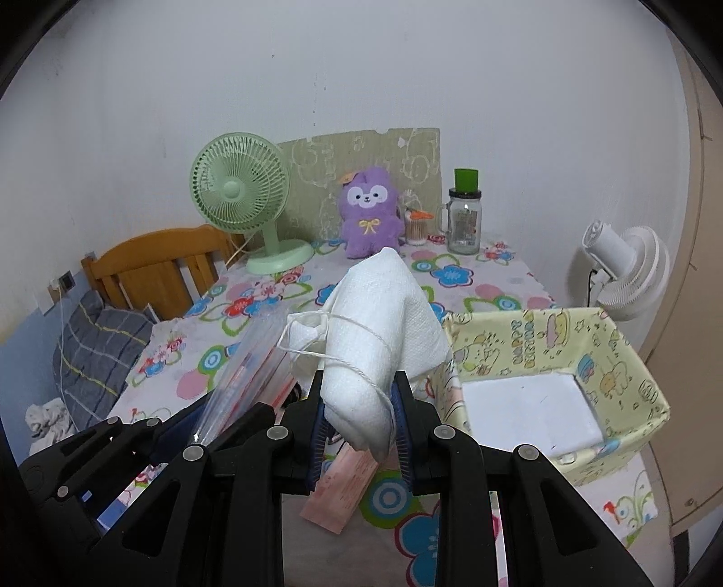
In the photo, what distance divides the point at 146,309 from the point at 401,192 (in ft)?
3.318

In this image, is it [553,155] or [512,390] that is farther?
[553,155]

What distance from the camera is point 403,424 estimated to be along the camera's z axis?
86 mm

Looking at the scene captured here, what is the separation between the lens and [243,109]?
1.774ft

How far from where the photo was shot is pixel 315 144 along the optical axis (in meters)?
0.597

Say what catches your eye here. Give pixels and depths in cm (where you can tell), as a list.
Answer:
- white face mask (375,334): 10.3 cm
- white fan (628,271)
- yellow fabric basket (633,361)

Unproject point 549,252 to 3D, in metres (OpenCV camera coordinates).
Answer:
(0.564, -0.170, 0.675)

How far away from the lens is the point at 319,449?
81 millimetres

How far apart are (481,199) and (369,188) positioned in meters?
0.297

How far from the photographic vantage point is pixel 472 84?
0.462 meters

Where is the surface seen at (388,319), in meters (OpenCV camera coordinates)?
(0.012, 0.004, 0.110)

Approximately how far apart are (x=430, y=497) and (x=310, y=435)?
0.185 meters

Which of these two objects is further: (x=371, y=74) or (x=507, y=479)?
(x=371, y=74)

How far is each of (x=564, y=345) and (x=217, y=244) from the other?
0.835 meters

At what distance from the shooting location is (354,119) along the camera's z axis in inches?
21.80

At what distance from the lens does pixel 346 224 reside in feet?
1.954

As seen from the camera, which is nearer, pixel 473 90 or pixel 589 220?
pixel 473 90

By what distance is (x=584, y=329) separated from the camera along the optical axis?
8.96 inches
